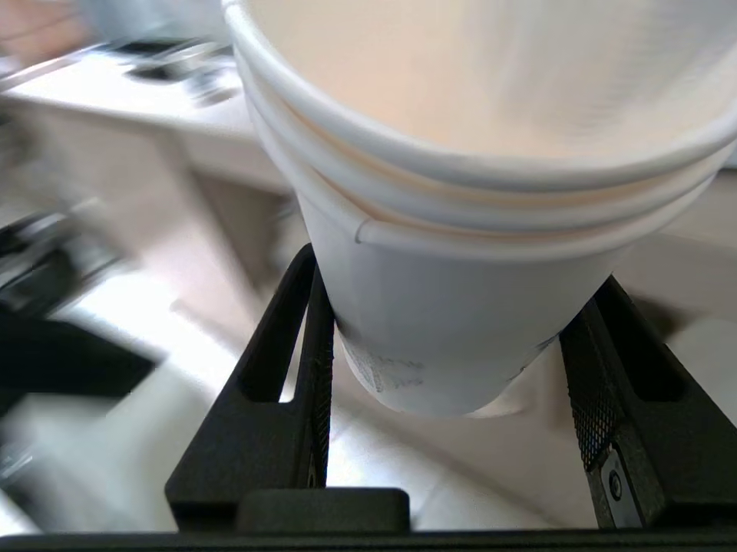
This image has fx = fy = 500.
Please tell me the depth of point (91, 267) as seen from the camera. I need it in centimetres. 246.4
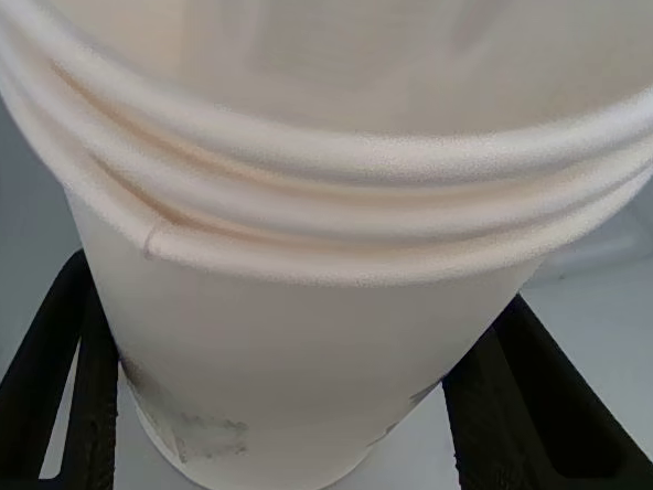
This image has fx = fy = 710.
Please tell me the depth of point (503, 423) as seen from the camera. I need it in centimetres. 9.5
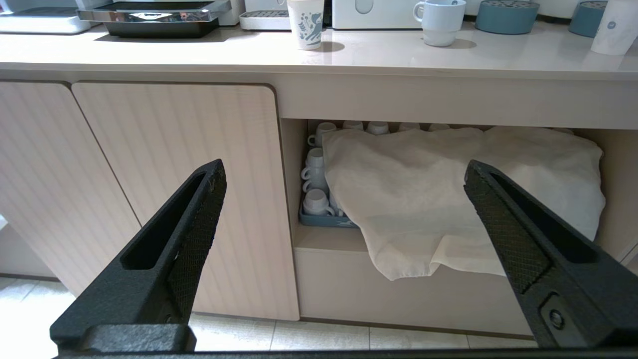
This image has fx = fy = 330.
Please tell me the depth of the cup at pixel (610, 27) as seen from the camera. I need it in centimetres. 55.9
